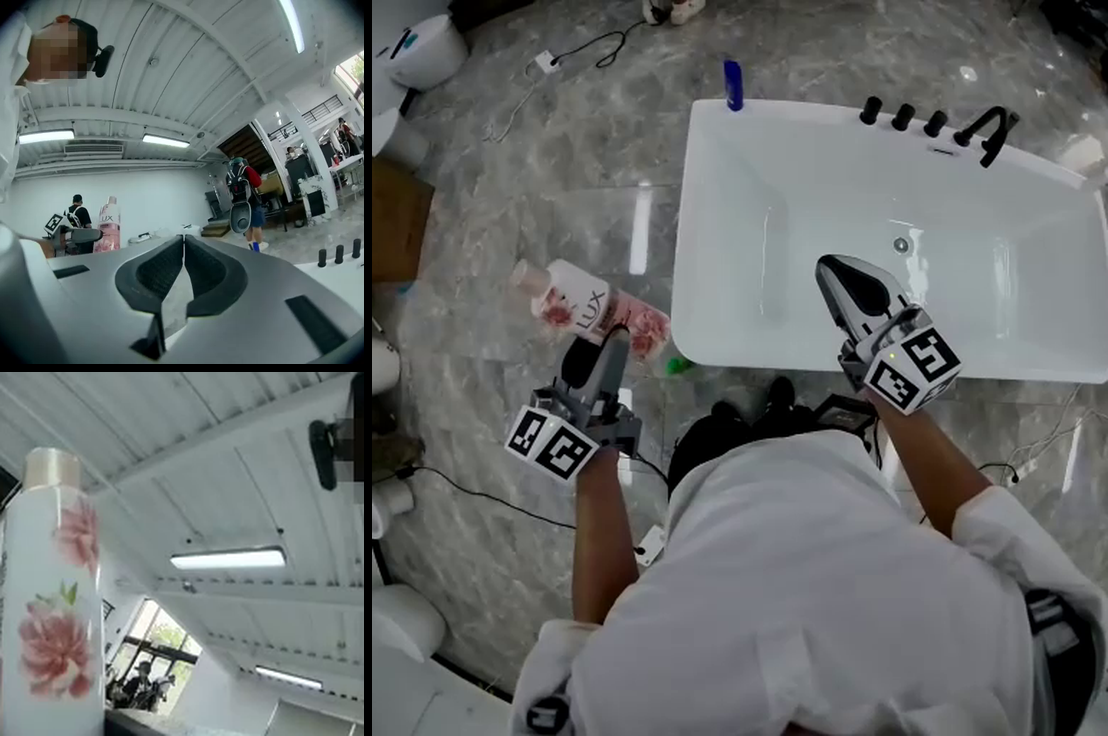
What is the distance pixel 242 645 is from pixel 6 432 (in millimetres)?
5183

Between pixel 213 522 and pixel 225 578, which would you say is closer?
pixel 213 522

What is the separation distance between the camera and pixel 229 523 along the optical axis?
9.136 feet

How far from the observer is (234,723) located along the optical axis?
5670 millimetres

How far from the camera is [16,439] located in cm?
256.9

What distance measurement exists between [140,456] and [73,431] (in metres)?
0.708

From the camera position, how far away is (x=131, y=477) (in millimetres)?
2395

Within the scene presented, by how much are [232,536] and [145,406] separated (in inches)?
60.11

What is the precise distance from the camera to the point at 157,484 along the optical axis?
8.702ft

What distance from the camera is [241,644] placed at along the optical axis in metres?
5.135

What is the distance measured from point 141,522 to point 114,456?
96.3 centimetres

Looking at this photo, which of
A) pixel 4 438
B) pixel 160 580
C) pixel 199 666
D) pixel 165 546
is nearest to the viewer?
pixel 4 438

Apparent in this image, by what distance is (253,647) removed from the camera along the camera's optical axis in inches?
197.58

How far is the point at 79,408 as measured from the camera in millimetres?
2083

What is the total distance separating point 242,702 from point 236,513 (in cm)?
502.1

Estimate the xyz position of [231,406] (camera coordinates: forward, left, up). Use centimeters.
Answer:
(182.4, -39.3, 97.8)

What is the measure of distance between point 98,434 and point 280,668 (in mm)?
4888

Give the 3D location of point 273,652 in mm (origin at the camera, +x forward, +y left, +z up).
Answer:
(4807, -1712, -1660)

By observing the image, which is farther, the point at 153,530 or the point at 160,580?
the point at 160,580

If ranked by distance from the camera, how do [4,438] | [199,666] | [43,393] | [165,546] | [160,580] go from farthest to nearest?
[199,666] → [160,580] → [165,546] → [4,438] → [43,393]

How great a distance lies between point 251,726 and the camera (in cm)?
554.8

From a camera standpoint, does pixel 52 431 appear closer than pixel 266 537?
Yes

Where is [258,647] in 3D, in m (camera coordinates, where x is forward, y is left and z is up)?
(4.988, -1.474, -1.641)
